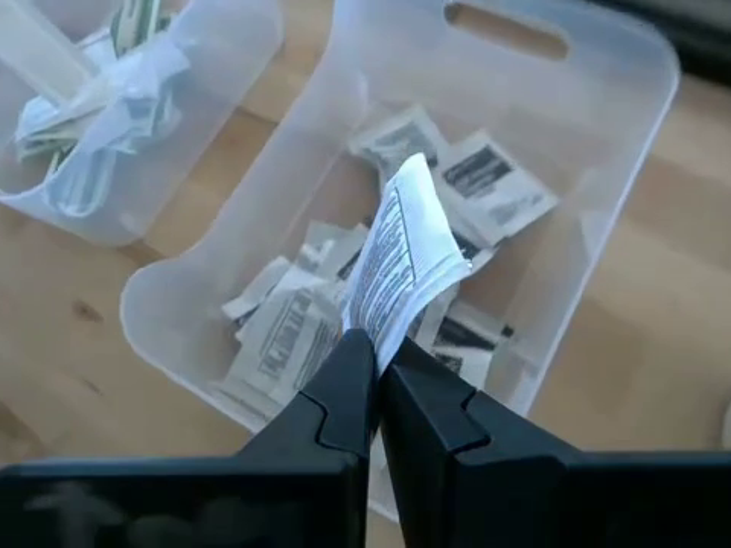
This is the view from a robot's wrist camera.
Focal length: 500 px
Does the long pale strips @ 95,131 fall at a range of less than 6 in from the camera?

No.

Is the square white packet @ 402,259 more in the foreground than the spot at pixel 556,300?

Yes.

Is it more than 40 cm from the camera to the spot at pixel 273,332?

No.

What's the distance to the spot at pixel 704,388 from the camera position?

22.4 cm.

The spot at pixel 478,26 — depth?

29.5 cm.

